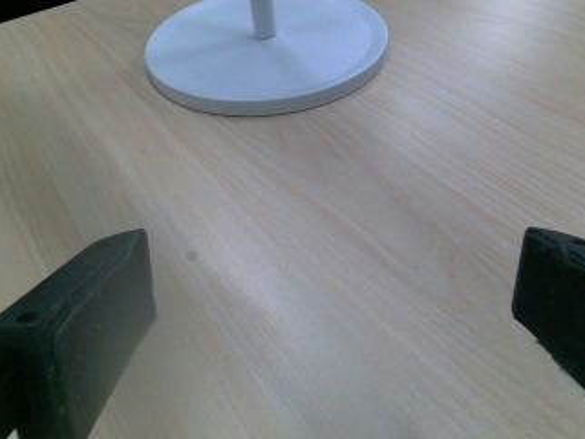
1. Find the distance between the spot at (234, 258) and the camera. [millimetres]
Maybe 203 mm.
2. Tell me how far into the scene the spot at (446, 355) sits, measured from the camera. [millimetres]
Depth: 164 mm.
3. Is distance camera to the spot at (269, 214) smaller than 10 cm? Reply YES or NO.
NO
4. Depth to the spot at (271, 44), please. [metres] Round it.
That's 0.33 m.
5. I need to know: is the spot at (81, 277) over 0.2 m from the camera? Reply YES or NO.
NO
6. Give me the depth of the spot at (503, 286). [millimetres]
The spot at (503, 286) sits about 183 mm away.
